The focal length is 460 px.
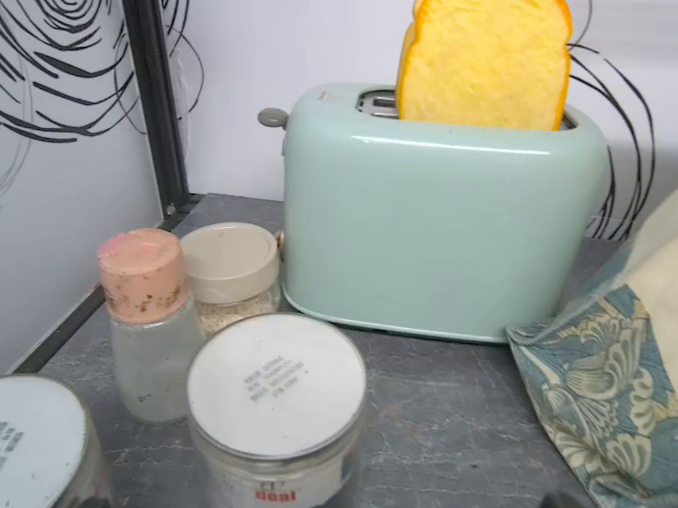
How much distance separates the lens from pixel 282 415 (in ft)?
0.636

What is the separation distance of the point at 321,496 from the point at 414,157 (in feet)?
0.636

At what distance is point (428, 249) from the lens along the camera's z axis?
1.072 feet

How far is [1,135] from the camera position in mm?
372

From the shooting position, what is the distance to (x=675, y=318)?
0.239 meters

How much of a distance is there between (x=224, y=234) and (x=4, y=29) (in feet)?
0.782

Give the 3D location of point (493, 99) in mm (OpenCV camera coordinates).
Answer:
(102, -96, 311)

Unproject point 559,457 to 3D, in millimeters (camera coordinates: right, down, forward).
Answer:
(141, 122, 300)

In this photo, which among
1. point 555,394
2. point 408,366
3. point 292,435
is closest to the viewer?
point 292,435

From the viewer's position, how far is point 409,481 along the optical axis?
0.279 metres

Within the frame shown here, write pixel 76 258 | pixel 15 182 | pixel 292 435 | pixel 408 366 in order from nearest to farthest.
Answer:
1. pixel 292 435
2. pixel 408 366
3. pixel 15 182
4. pixel 76 258

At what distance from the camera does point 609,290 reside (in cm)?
27.3

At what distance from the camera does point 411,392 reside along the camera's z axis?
33.6cm

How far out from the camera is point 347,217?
0.327 meters

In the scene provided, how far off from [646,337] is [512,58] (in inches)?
6.94

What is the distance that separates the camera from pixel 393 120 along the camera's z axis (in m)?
0.303

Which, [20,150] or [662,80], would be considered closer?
[20,150]

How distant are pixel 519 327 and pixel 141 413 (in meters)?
0.272

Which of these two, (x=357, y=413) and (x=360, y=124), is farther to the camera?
(x=360, y=124)

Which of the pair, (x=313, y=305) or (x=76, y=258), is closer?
(x=313, y=305)

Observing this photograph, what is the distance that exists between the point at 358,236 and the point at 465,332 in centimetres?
10.9

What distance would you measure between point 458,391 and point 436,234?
0.109m

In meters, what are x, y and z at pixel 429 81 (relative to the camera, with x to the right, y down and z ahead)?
(0.060, -0.109, 0.313)
